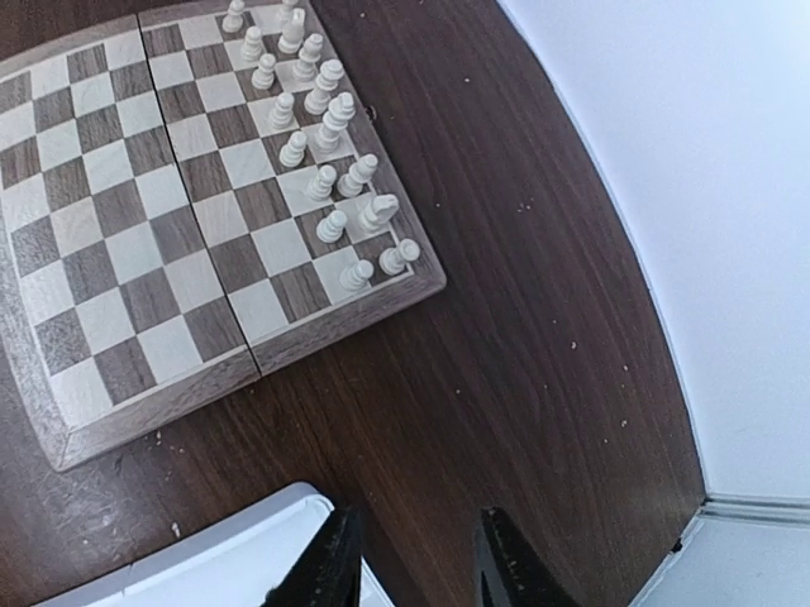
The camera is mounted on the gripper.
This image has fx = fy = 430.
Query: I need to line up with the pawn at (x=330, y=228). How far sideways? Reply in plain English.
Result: Close to 0.051 meters to the left.
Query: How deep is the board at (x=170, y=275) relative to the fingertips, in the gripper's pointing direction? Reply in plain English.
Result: Roughly 0.145 meters ahead of the tips.
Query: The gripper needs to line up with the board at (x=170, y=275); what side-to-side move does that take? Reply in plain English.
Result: Probably 0.141 meters to the left.
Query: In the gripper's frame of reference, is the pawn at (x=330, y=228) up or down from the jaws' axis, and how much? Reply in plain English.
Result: It's 0.026 meters up.
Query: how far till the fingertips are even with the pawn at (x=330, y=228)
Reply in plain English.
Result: 0.186 meters from the fingertips.
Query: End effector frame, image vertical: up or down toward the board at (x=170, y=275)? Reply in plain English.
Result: Up.
